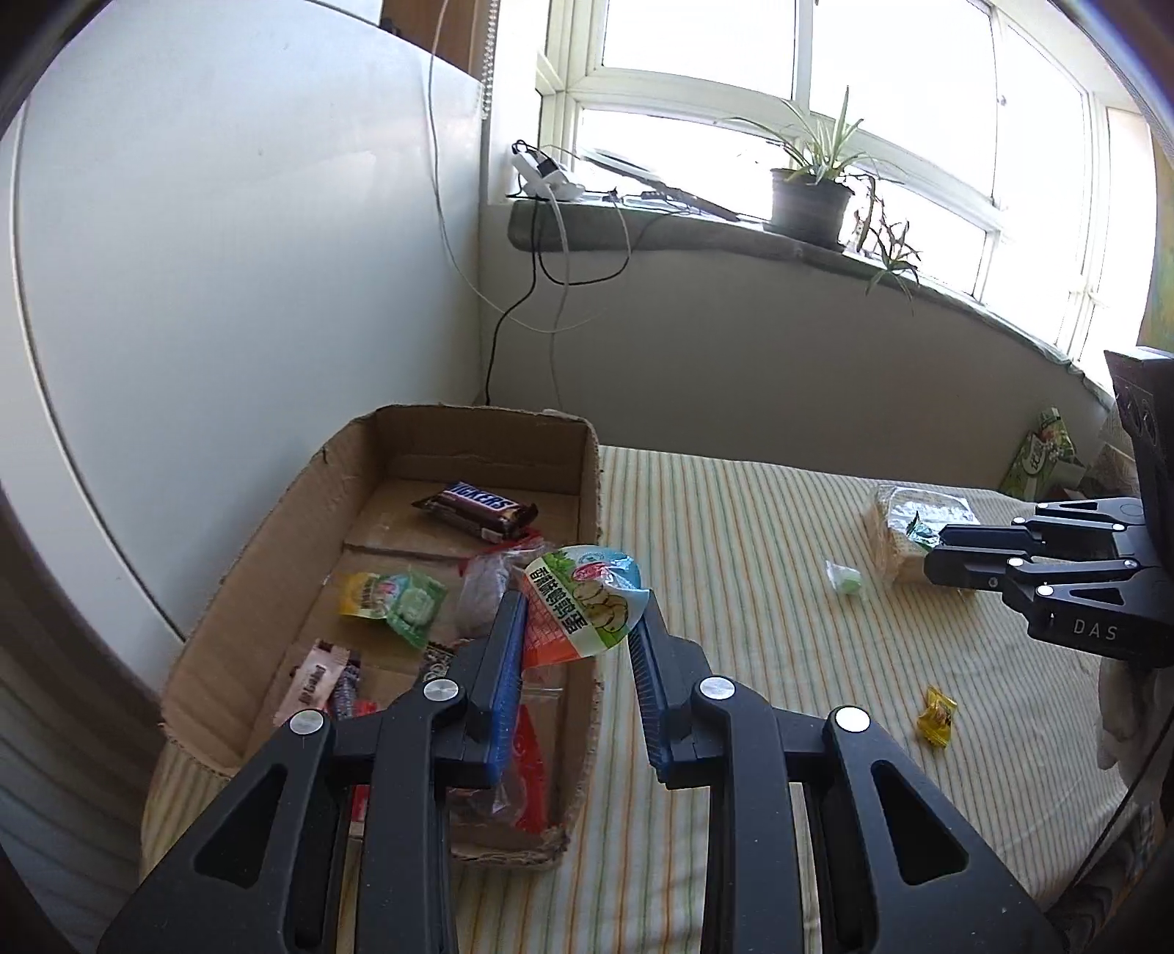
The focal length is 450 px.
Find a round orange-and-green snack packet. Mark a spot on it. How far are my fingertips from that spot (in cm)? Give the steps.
Where the fingertips would meet: at (578, 606), depth ≈ 13.1 cm
Round orange-and-green snack packet: at (582, 605), depth ≈ 10.8 cm
Ahead = object depth − fingertip depth = 10.8 − 13.1 = -2.3 cm
Right of the fingertips ≈ 0.1 cm
Down from the fingertips ≈ -0.6 cm
Total distance = √(ahead² + right² + down²) = √((-2.3)² + 0.1² + (-0.6)²) = 2.4 cm
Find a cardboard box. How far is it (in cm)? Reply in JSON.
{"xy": [243, 579], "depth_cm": 17.4}
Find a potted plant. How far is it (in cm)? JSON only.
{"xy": [811, 195], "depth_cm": 51.3}
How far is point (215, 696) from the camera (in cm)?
13.8
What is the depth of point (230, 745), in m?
0.139
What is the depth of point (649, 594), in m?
0.107
